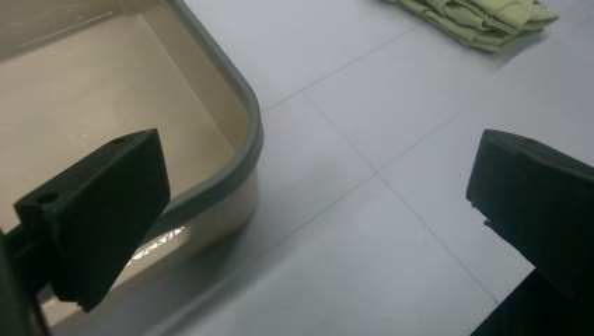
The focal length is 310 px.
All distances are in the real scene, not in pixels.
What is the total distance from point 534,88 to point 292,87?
0.675 feet

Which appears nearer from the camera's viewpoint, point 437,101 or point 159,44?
point 437,101

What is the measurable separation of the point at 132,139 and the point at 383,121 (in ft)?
0.645

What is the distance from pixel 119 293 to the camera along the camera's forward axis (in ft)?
0.530

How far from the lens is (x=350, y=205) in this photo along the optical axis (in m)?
0.207

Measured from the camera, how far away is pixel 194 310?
0.175 meters

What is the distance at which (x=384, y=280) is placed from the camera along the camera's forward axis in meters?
0.185

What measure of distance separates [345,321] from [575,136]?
0.748ft

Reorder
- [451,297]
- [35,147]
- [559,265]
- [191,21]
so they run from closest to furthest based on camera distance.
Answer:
1. [559,265]
2. [191,21]
3. [451,297]
4. [35,147]

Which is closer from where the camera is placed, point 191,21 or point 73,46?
point 191,21

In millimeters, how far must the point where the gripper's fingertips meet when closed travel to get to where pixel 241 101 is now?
56

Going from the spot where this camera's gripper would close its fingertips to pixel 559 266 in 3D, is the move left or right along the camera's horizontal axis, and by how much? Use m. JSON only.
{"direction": "right", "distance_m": 0.052}

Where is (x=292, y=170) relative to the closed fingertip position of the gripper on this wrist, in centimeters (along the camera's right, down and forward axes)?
(-0.8, 0.6, 11.0)

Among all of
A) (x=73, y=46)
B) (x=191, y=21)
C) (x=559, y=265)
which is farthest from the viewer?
(x=73, y=46)

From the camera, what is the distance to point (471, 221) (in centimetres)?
20.3

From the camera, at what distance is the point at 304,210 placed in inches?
8.04

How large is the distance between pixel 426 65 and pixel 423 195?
0.413ft

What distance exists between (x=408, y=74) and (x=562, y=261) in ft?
0.732

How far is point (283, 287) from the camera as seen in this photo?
0.182 meters

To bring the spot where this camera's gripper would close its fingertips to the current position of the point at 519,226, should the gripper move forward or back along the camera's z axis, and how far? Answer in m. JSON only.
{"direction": "back", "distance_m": 0.034}

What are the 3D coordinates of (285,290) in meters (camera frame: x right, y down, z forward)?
(-0.007, 0.073, 0.181)

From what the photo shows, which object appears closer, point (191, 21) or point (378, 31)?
point (191, 21)

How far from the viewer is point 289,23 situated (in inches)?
11.35

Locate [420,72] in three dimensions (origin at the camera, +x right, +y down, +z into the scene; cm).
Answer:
(10.7, -8.3, 26.2)

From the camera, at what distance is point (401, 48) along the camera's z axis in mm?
276

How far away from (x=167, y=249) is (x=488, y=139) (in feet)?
0.469

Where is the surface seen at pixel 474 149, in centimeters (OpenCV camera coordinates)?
(13.4, -1.4, 22.8)
